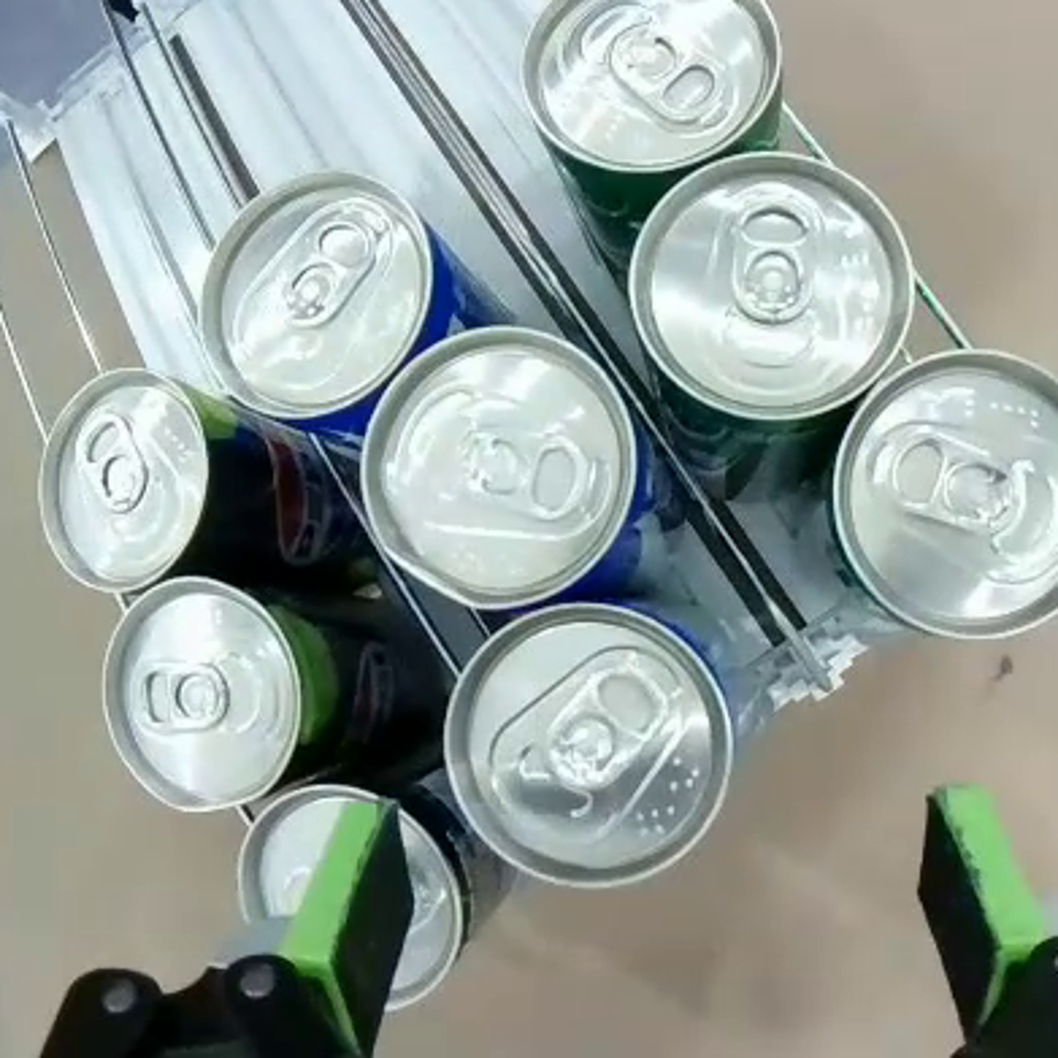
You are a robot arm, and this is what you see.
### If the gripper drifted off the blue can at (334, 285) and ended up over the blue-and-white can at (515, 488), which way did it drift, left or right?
right

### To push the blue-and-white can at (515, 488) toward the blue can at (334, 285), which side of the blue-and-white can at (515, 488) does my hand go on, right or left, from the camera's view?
right

